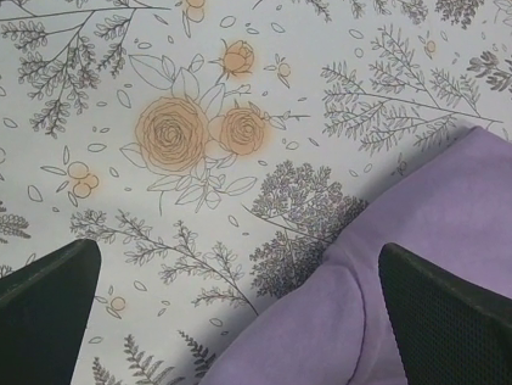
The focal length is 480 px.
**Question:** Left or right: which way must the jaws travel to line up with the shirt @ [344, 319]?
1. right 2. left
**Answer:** 1.

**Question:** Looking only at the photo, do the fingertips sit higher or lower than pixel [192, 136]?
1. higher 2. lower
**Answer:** 2.

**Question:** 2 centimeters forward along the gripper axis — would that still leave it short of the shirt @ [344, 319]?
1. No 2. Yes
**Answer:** 2.

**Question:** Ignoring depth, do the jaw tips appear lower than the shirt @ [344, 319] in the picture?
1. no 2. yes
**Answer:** 1.

